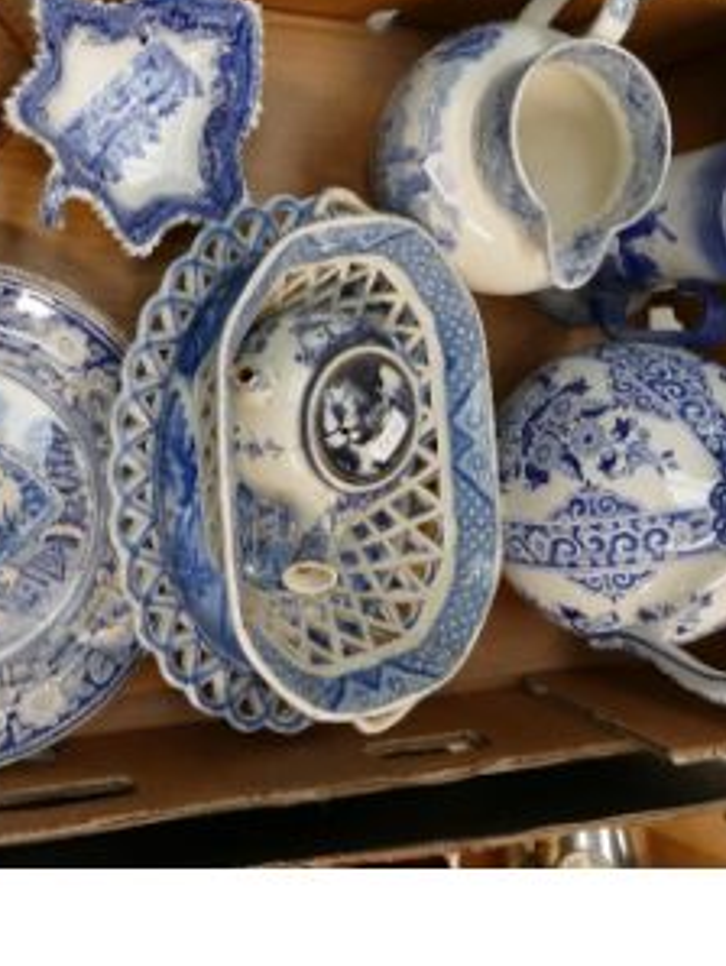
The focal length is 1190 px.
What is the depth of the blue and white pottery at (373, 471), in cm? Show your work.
Endpoints: (344, 213), (370, 731)
True size ≈ 31.8 cm
Size in pixels = sqrt((370 - 344)^2 + (731 - 213)^2) = 519 px
Depth = focal length * true size / size in pixels = 1190 * 31.8 / 519 = 72.9 cm
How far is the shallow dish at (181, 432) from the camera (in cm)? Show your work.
Endpoints: (255, 203), (244, 731)
True size ≈ 32.0 cm
Size in pixels = sqrt((255 - 244)^2 + (731 - 203)^2) = 528 px
Depth = focal length * true size / size in pixels = 1190 * 32.0 / 528 = 72.1 cm
